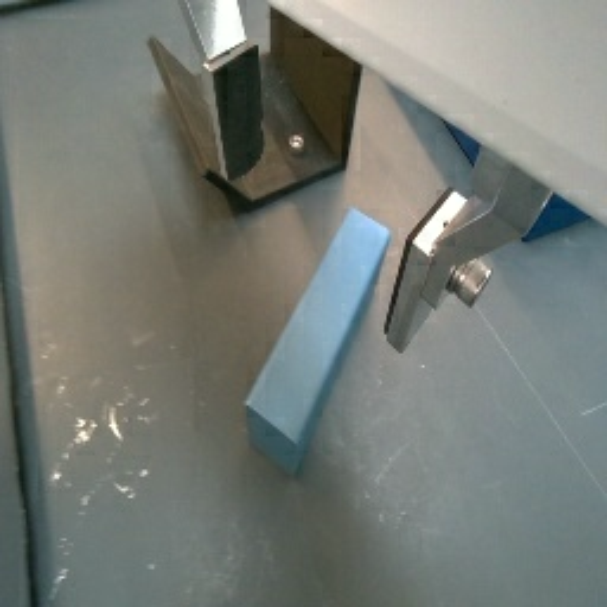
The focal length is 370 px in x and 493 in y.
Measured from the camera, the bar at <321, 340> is 166 millimetres away.
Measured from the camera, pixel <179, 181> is 259 millimetres away.
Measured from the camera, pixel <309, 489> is 177 millimetres away.
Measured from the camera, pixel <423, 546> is 169 millimetres away.
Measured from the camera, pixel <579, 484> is 184 millimetres away.
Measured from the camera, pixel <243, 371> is 201 millimetres away.
